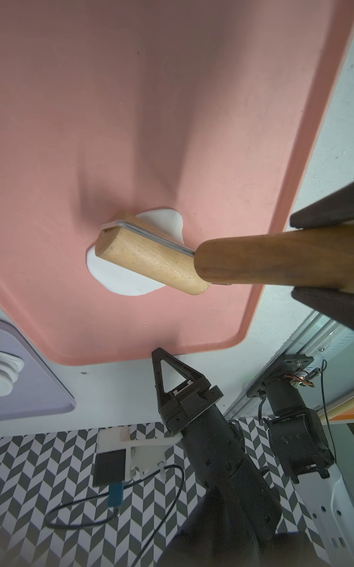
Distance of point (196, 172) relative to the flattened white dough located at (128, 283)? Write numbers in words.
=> One hundred twenty-five millimetres.
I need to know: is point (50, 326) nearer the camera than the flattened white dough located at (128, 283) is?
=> No.
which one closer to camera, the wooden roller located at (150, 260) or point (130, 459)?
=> The wooden roller located at (150, 260).
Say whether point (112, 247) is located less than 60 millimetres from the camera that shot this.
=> No.
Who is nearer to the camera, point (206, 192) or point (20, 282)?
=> Point (206, 192).
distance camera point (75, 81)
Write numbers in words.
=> One hundred twenty-five millimetres.
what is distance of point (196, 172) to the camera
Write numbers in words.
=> One hundred sixty-four millimetres.
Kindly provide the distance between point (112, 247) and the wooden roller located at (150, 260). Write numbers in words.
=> Twenty-eight millimetres.
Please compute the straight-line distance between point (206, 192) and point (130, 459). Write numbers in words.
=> Two hundred ninety-three millimetres.
